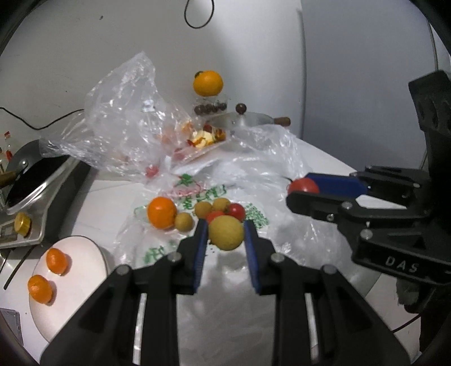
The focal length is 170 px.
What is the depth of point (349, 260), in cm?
15.9
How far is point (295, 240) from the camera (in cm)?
20.1
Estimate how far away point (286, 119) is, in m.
0.447
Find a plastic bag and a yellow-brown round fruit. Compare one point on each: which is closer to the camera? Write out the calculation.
Plastic bag: at (130, 132), depth: about 30.1 cm
Yellow-brown round fruit: at (226, 231), depth: about 11.2 cm
Comparison: 11.2 < 30.1
Closer: yellow-brown round fruit
